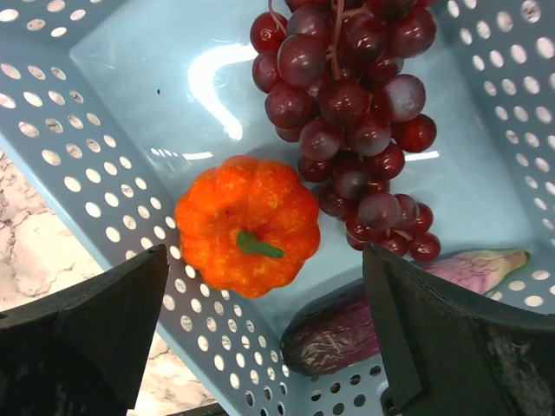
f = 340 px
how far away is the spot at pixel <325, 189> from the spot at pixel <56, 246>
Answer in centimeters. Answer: 20.6 cm
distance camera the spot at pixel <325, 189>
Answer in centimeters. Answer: 19.3 cm
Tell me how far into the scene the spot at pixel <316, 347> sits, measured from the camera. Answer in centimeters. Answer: 21.7 cm
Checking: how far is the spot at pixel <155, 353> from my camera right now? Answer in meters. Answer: 0.278 m
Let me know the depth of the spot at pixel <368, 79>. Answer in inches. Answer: 6.3 in
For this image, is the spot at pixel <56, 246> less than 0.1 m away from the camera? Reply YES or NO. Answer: NO
